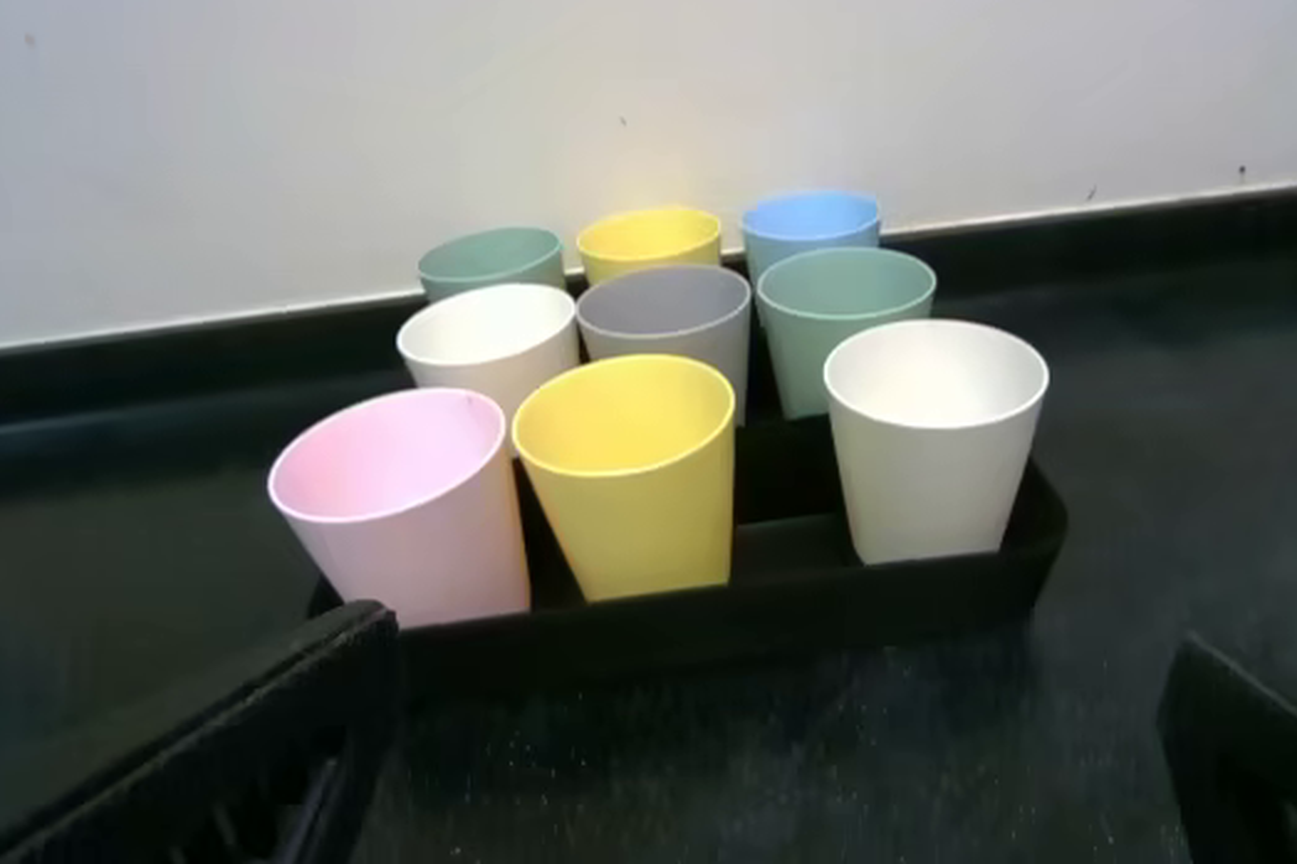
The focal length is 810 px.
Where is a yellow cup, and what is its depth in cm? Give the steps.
Position in the image: (622, 427)
Edges: (615, 360), (647, 593)
Size in pixels = √((647 - 615)² + (593 - 360)²) = 235 px
True size ≈ 8.5 cm
Depth = focal length · true size / size in pixels = 810 · 8.5 / 235 = 29.3 cm
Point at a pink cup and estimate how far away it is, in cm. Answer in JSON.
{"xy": [392, 483], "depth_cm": 29.7}
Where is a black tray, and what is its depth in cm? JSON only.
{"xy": [803, 602], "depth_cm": 27.4}
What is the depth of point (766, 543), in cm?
33.5
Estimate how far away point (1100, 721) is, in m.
0.252
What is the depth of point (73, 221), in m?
0.444
